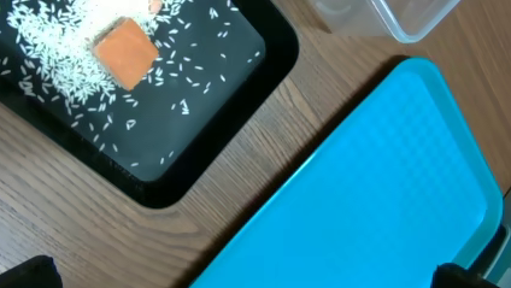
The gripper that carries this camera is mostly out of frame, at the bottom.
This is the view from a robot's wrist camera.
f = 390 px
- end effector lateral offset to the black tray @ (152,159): left by 7.9 centimeters
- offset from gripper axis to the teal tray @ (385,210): right by 16.1 centimeters, down by 20.2 centimeters
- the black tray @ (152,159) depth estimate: 33.1 centimeters
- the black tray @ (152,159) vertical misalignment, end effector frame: down by 8.9 centimeters
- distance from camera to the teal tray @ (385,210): 45.3 centimeters
